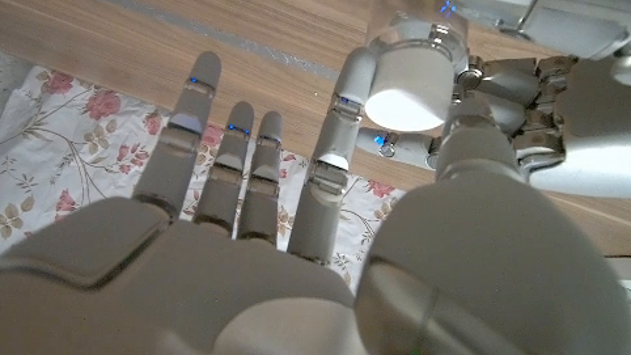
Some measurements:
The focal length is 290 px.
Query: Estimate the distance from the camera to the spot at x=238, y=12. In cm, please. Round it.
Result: I'd estimate 29 cm.
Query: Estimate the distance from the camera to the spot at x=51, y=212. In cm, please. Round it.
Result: The camera is 45 cm from the spot at x=51, y=212.
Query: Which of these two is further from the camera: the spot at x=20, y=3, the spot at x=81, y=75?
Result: The spot at x=81, y=75 lies farther out.
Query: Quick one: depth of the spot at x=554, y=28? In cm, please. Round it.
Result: About 14 cm from the camera.
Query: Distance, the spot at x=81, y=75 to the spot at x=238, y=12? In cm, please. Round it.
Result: Estimated: 40 cm.
